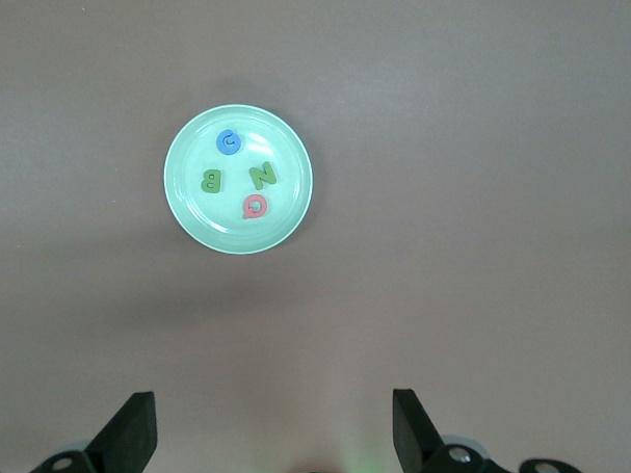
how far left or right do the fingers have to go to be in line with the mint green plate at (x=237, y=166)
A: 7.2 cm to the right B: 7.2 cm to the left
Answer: B
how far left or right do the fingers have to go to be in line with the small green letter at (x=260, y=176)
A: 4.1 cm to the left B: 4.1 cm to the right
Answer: A
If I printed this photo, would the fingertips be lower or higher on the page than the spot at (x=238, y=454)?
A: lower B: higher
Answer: B
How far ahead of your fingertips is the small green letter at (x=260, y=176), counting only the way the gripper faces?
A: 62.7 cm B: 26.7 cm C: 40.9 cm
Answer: C
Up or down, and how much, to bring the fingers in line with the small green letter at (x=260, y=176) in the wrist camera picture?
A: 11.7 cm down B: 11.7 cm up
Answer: B
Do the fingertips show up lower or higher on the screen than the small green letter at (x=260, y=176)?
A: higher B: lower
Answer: B
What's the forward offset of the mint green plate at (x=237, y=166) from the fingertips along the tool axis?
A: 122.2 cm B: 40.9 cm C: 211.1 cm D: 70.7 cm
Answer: B
